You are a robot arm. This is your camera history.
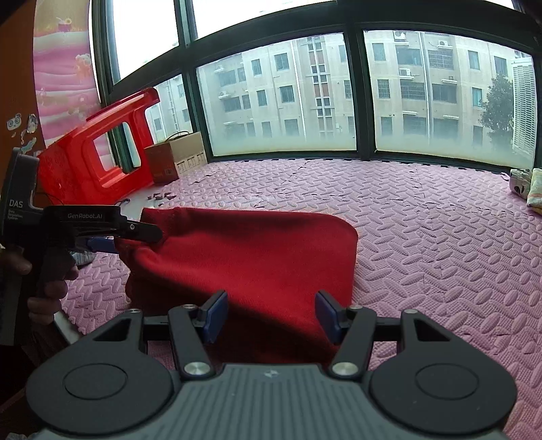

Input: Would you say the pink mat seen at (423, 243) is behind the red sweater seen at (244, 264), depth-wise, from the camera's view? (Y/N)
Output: Y
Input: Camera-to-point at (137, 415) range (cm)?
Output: It's 3.6 cm away.
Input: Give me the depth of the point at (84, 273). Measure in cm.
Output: Maybe 33.9 cm.
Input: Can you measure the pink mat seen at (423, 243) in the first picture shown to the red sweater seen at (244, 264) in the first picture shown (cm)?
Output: Around 23.0 cm, point to point.
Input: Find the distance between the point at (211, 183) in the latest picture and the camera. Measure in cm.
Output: 66.9 cm.
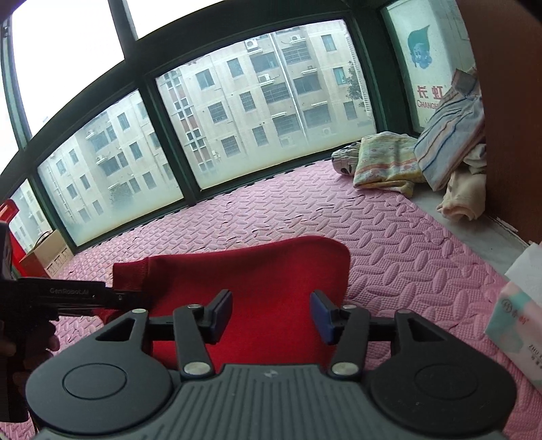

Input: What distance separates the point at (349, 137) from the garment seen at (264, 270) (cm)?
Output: I get 60.8 cm.
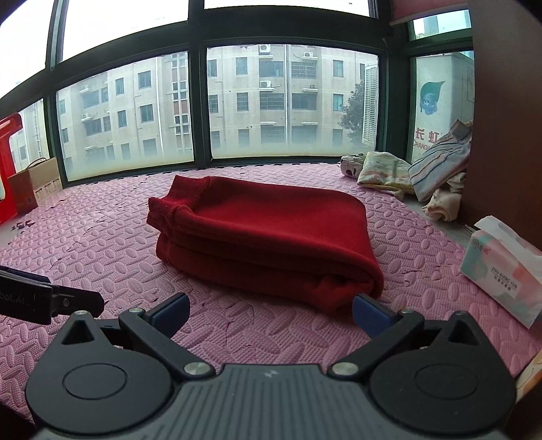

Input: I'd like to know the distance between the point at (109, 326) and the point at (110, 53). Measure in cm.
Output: Close to 91.6 cm.
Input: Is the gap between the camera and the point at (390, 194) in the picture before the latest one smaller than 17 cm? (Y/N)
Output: N
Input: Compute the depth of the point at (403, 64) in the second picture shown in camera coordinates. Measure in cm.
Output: The depth is 50.9 cm.
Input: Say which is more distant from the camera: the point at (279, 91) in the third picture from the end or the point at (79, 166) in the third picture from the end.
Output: I think the point at (279, 91) in the third picture from the end.
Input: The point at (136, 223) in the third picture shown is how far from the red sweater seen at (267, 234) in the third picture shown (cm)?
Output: roughly 29.8 cm
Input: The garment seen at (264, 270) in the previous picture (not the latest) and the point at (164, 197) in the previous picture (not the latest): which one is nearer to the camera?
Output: Closer: the garment seen at (264, 270) in the previous picture (not the latest)
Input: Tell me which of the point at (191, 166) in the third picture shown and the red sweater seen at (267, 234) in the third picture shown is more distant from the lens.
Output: It's the point at (191, 166) in the third picture shown.
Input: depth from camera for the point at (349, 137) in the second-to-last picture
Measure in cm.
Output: The camera is 68.0 cm from the point at (349, 137) in the second-to-last picture.
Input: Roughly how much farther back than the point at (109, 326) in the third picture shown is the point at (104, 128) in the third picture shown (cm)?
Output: 61.5 cm more distance.
